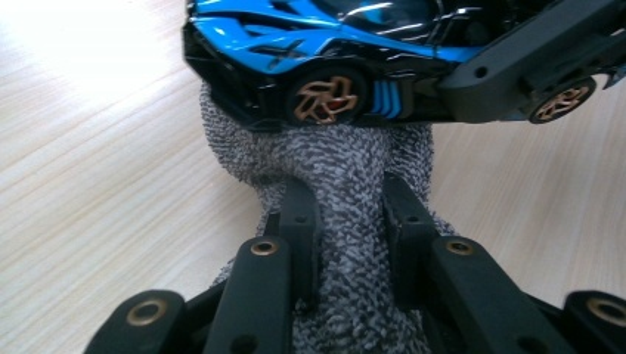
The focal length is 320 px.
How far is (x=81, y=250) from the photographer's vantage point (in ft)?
0.483

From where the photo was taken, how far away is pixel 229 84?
0.276 feet

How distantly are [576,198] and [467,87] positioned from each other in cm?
18.8

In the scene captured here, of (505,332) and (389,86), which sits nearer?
(505,332)

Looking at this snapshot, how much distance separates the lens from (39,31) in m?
0.214

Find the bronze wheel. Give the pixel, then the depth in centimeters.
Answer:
[325,101], 7.8 centimeters

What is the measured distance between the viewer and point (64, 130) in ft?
0.585

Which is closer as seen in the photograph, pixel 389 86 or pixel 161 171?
pixel 389 86

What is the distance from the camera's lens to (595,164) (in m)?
0.228

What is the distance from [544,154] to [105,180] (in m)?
0.279

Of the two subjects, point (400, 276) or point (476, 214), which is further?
point (476, 214)

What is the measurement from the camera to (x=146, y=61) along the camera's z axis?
0.215 m

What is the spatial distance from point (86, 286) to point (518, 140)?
0.273m

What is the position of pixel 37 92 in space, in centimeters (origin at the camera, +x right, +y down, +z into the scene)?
(-16.4, -5.1, 18.9)

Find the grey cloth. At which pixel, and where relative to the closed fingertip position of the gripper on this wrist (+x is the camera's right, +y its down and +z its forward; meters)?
[347, 183], offset (-0.002, -0.006, -0.040)

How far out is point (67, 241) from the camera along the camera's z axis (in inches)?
5.84

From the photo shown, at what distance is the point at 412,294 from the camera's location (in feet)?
0.221

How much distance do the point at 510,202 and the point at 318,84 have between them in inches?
6.89

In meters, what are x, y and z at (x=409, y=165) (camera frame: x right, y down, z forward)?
(0.028, -0.003, 0.095)
